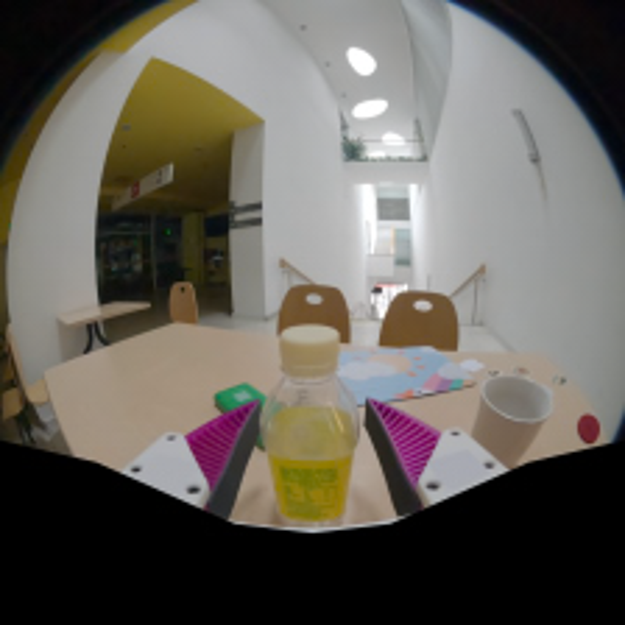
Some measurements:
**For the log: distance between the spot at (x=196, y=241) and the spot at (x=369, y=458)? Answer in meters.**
About 8.632 m

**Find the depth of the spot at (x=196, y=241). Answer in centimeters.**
About 742.6 cm

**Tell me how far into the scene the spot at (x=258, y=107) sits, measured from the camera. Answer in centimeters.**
About 261.9 cm

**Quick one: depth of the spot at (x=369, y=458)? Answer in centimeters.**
About 23.1 cm

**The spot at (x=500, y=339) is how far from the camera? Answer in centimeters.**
About 244.0 cm

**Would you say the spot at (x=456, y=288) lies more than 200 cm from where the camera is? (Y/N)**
Y

